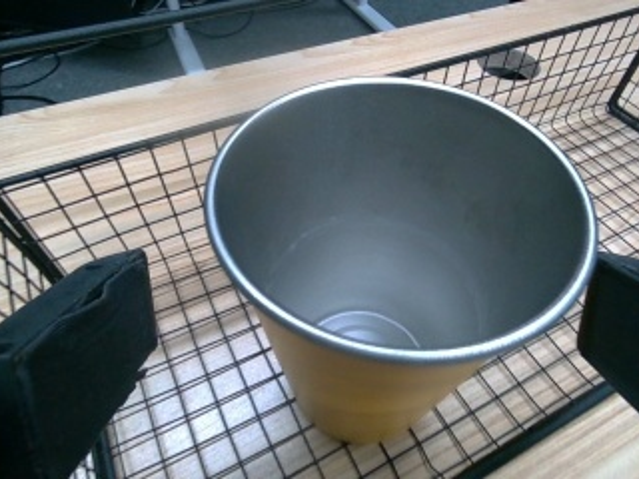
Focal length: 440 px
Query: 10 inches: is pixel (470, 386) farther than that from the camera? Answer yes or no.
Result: No
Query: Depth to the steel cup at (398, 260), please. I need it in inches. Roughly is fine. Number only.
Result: 7
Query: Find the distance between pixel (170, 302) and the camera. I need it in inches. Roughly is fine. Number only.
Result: 8
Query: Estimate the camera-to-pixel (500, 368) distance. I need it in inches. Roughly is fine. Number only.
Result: 7
